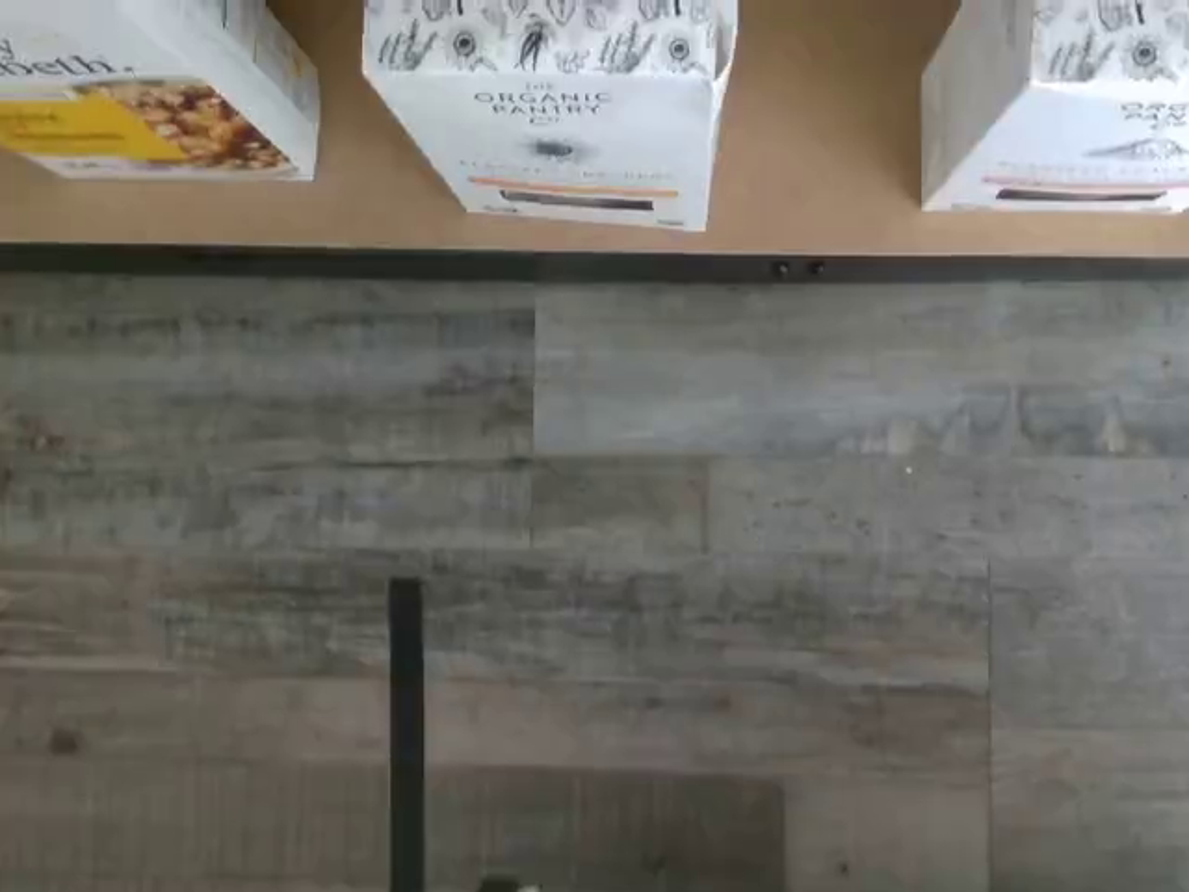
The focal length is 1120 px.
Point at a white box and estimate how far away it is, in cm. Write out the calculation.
Position in the image: (560, 110)
Edges: (396, 115), (719, 115)
Apparent size = 719 - 396 = 323 px
Actual size ~ 12.0 cm
Distance from the camera = focal length * actual size / apparent size = 1120 * 12.0 / 323 = 41.6 cm
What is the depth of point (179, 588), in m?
0.636
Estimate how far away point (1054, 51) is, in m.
0.362
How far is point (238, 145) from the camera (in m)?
0.505
